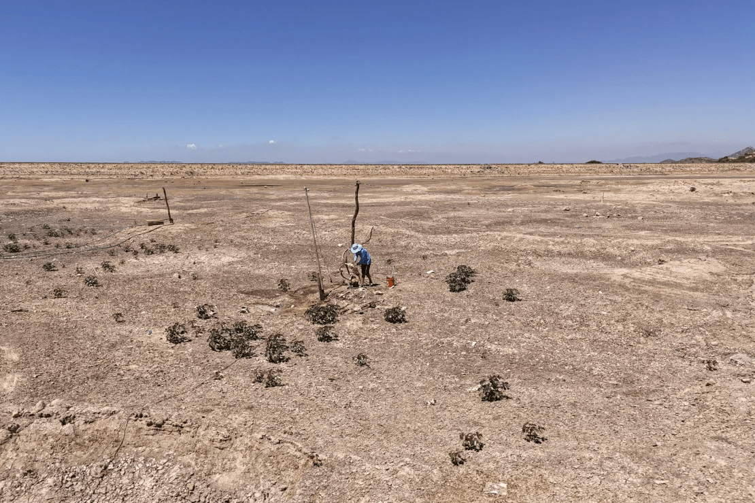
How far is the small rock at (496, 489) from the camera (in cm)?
561.3
